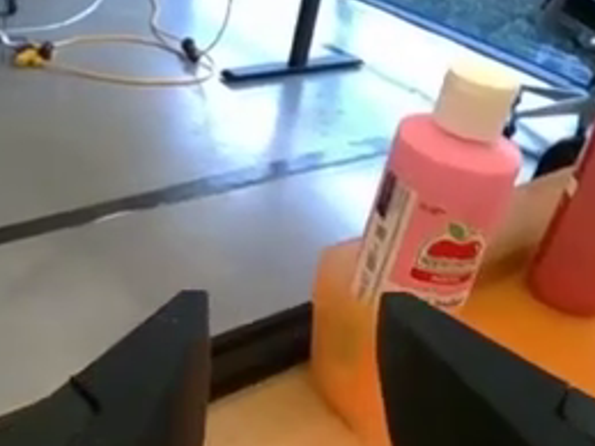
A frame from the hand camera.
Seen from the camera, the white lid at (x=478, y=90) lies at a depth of 0.272 m.
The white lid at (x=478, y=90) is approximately 0.027 m in width.
